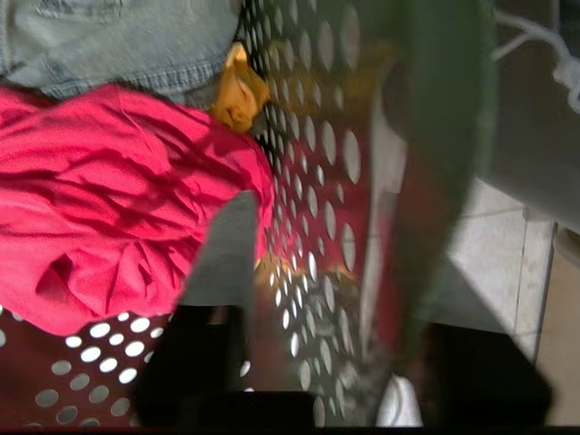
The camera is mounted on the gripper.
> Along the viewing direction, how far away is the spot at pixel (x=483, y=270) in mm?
around 535 mm
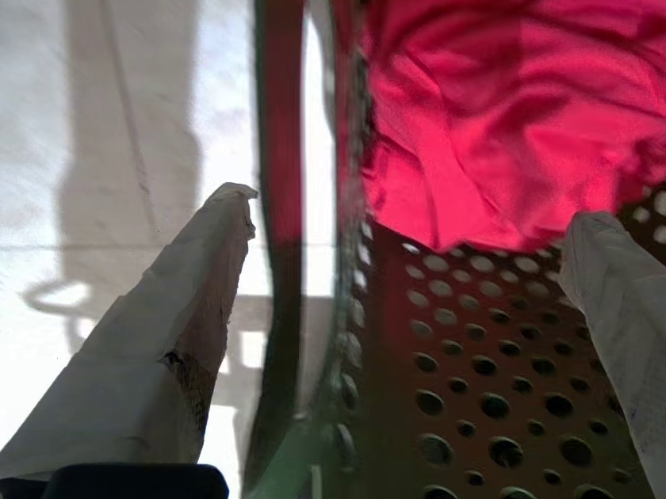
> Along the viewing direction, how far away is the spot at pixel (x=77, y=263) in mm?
around 528 mm
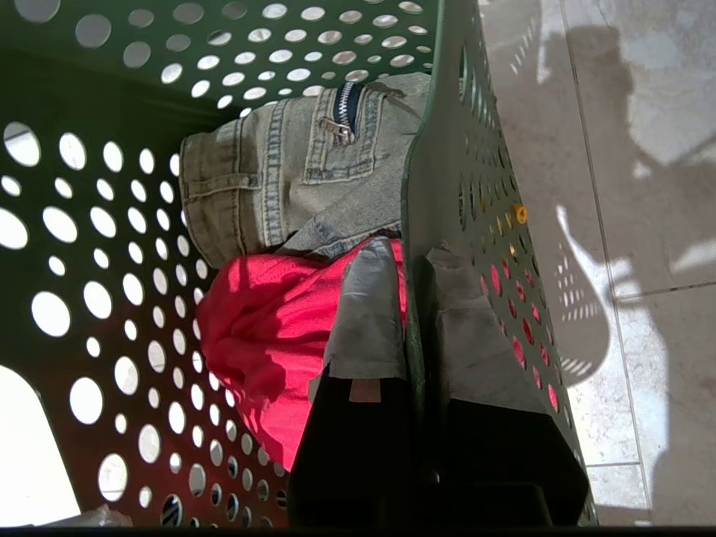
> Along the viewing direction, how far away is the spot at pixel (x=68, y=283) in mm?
around 219 mm
